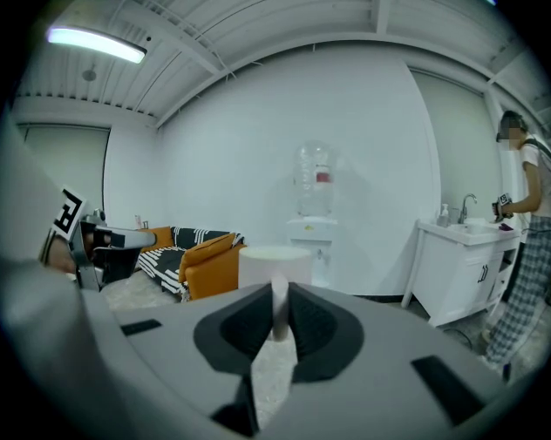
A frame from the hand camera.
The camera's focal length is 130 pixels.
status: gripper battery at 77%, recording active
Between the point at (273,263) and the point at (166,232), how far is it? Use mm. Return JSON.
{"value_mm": 2435}
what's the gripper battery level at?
it's at 77%
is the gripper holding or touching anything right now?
there's a white, round-topped object right at the tips of the gripper, and it looks like it's holding or touching it.
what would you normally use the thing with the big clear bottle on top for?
it's a water dispenser, so it's normally used for getting drinking water.
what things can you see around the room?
there's an orange sofa with a black and white striped cover, a water dispenser, a white sink cabinet with a faucet, and a person in plaid pants.
